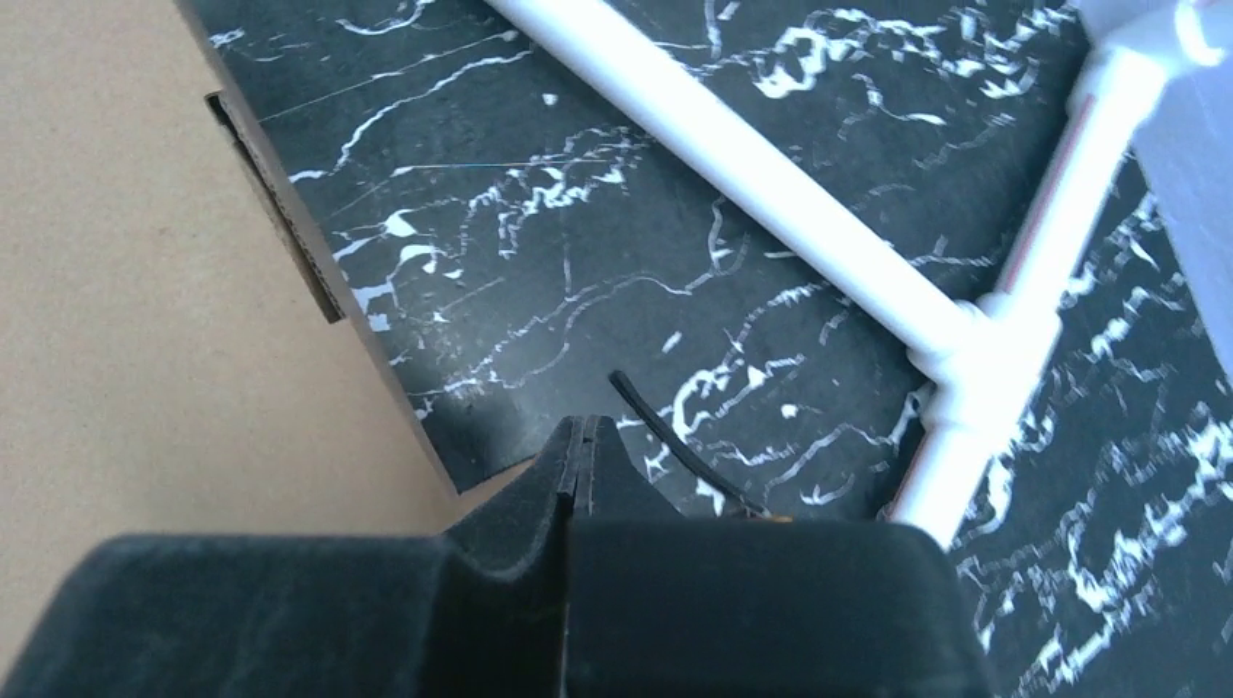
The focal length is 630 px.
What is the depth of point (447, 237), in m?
0.222
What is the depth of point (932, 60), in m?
0.294
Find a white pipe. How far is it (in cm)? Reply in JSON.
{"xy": [583, 32], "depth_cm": 21.4}
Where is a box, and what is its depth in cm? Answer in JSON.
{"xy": [202, 413], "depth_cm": 19.9}
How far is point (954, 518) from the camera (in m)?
0.255
